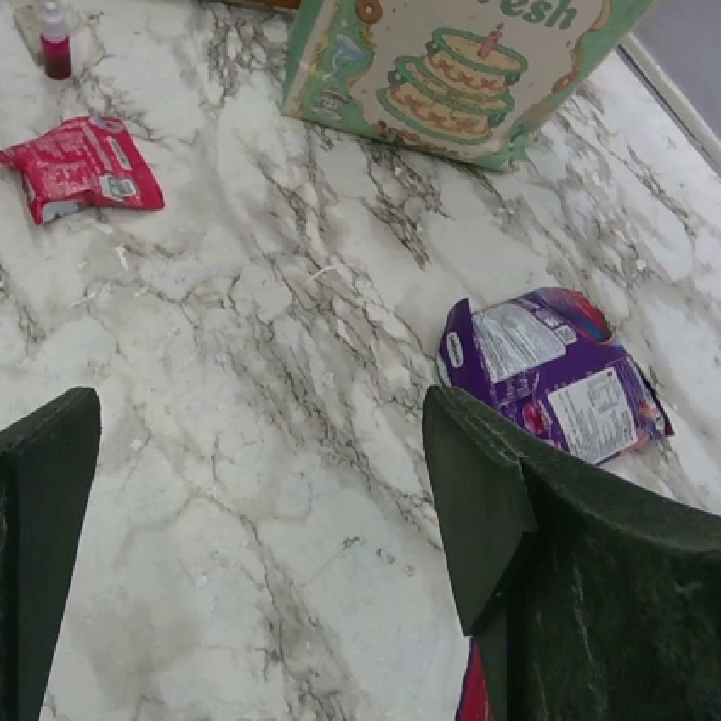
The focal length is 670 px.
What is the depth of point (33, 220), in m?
0.438
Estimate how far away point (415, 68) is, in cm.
45.2
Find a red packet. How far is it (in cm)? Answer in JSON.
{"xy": [87, 160], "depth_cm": 44.7}
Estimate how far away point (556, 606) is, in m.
0.079
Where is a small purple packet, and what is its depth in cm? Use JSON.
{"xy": [539, 356], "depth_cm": 40.3}
